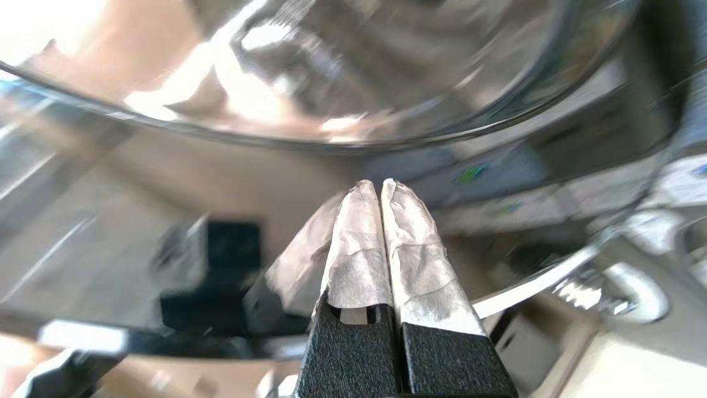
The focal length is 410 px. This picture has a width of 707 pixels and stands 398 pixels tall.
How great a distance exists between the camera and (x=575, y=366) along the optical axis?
1.850 m

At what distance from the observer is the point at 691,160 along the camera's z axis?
23.26 inches

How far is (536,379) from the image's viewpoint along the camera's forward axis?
1880mm

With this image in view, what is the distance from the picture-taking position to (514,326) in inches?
74.60

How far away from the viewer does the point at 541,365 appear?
6.195ft

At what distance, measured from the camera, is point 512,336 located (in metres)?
1.871

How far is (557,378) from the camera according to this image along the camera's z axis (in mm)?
1847

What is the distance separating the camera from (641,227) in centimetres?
81.5
